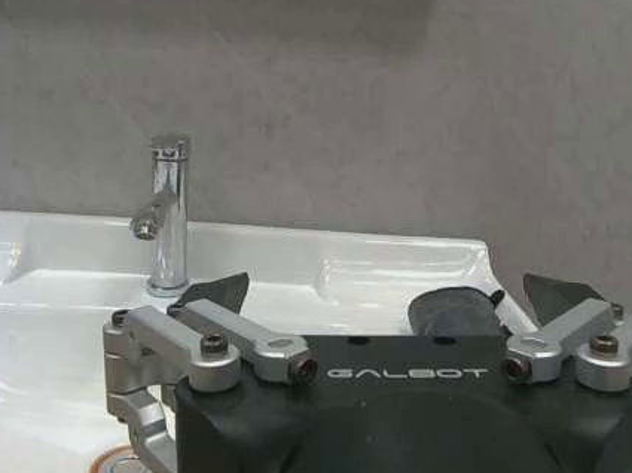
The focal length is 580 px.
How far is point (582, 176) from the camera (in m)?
0.813
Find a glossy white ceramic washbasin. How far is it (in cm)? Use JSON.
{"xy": [3, 296], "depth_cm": 66.6}
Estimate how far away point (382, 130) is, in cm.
77.8
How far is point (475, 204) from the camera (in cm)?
80.5
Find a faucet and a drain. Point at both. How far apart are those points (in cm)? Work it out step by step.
Faucet: at (159, 222), depth ≈ 59.2 cm
Drain: at (116, 470), depth ≈ 57.6 cm
Offset across the image ≈ 25.0 cm
Depth offset = 59.2 - 57.6 = 1.6 cm
Distance = √(offset across the image² + depth offset²) = √(25.0² + 1.6²) = 25.1 cm
